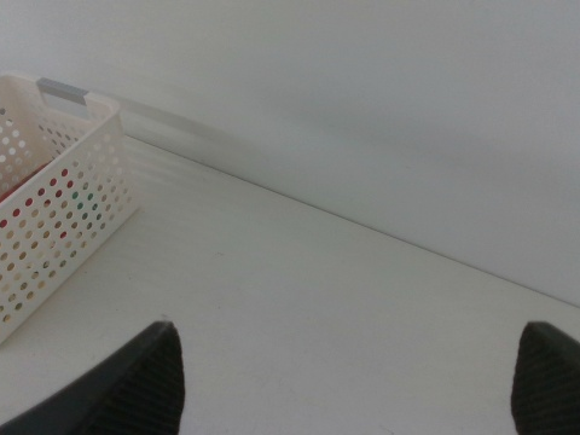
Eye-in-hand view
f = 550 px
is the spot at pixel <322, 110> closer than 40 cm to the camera no
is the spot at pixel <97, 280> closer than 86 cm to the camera yes
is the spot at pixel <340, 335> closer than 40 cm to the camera no
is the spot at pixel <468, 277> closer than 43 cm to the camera no
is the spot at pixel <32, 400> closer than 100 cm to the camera yes
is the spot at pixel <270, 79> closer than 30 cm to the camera no
